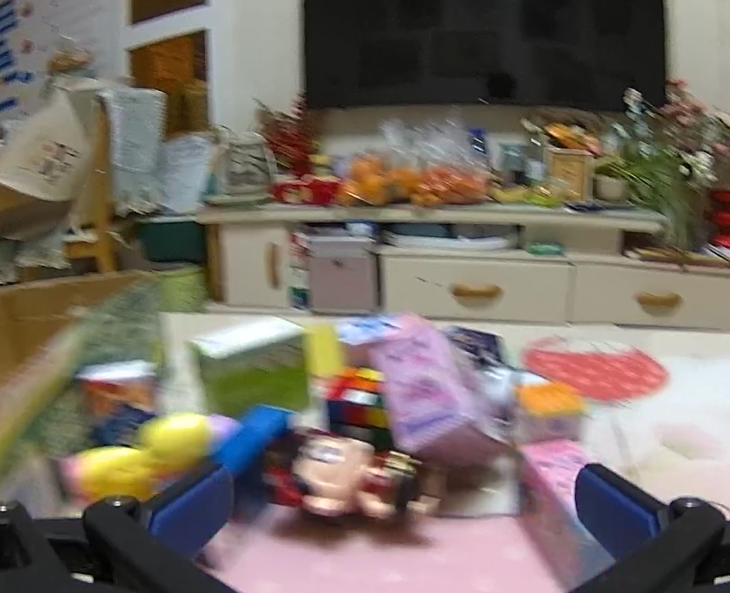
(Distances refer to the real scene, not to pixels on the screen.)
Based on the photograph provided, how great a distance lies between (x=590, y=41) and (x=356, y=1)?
765 millimetres

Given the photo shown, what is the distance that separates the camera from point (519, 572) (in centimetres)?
24.2

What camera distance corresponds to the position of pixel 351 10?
156.9 centimetres

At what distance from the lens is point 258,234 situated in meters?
1.61

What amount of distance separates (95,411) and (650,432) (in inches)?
16.26

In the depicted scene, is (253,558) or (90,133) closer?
(253,558)

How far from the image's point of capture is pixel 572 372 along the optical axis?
0.46 meters

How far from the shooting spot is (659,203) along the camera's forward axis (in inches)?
55.01

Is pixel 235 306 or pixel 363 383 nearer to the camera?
pixel 363 383

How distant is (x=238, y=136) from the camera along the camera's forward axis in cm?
184.0

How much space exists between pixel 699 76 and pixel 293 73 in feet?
4.57

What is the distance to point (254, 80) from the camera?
1.77 meters

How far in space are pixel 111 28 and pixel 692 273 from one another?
92.57 inches

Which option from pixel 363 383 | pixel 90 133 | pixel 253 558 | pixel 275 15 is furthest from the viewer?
pixel 275 15

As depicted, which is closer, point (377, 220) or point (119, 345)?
point (119, 345)

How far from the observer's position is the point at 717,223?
4.688ft

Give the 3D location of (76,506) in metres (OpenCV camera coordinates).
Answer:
(-0.202, 0.138, 0.302)

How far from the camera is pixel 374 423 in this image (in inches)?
12.81

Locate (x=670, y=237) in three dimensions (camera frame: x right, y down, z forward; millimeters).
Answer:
(894, -191, 1357)

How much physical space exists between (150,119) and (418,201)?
1017 millimetres

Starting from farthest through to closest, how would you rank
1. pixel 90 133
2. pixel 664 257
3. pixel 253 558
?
pixel 90 133 > pixel 664 257 > pixel 253 558

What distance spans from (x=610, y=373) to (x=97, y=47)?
231.4 cm

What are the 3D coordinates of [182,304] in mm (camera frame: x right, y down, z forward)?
(-648, 19, 1792)
